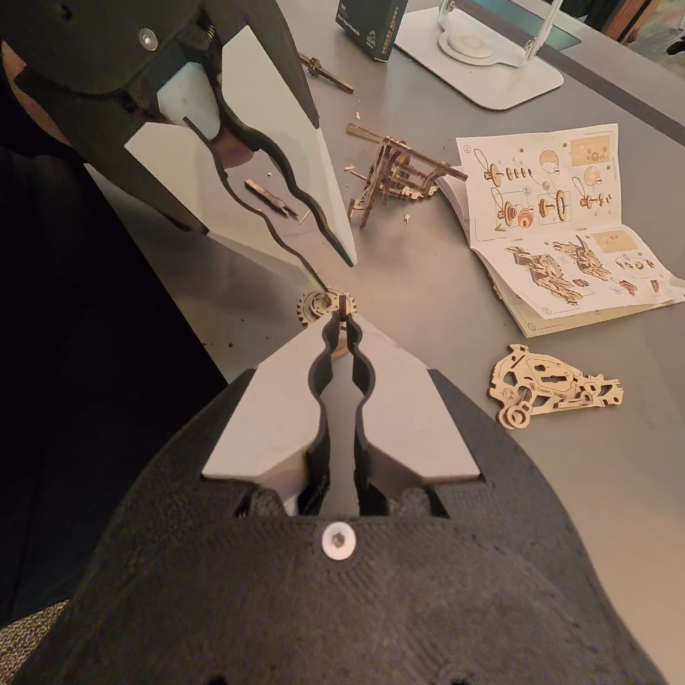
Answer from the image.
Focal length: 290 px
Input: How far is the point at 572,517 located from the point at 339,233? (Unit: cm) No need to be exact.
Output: Roughly 20 cm.
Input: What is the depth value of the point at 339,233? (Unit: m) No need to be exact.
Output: Roughly 0.15 m.
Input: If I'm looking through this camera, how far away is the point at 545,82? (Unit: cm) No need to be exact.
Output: Roughly 37 cm.
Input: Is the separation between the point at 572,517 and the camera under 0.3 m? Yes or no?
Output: Yes.
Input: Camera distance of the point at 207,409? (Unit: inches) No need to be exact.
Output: Roughly 3 in.
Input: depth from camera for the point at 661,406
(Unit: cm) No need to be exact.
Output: Roughly 20 cm.
